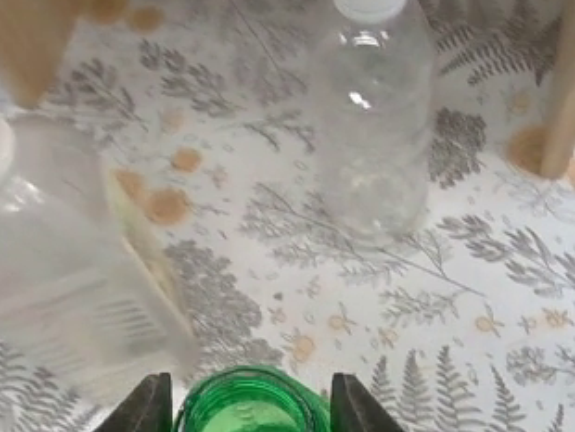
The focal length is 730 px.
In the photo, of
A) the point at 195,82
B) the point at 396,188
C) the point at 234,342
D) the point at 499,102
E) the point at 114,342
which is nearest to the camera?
the point at 114,342

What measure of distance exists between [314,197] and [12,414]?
0.243 metres

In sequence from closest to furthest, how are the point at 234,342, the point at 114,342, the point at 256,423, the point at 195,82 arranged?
the point at 256,423, the point at 114,342, the point at 234,342, the point at 195,82

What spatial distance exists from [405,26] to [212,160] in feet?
0.741

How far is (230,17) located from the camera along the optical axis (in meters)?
0.587

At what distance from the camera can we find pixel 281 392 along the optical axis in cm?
13.9

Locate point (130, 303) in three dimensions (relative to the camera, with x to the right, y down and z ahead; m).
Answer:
(-0.075, 0.042, 0.346)

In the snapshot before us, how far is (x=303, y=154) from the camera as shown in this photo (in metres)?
0.516

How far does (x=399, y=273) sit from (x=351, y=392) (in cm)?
33.9

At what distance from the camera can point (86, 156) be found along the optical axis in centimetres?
31.8

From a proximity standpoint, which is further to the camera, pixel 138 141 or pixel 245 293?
pixel 138 141

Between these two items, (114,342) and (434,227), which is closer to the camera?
(114,342)

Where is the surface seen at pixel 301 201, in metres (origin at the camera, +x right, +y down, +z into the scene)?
(0.009, -0.009, 0.497)

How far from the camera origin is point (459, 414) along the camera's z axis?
0.414 m

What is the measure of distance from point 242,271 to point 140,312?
0.410 ft

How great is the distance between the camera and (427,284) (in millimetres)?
456

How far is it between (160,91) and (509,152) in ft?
0.840

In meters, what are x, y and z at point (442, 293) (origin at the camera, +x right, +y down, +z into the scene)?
(0.095, 0.049, 0.452)

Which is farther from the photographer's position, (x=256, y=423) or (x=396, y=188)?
(x=396, y=188)

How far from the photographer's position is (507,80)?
20.65 inches

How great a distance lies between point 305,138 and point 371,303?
0.134 m

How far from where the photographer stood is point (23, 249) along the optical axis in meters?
0.289

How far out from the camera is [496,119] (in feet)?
1.673
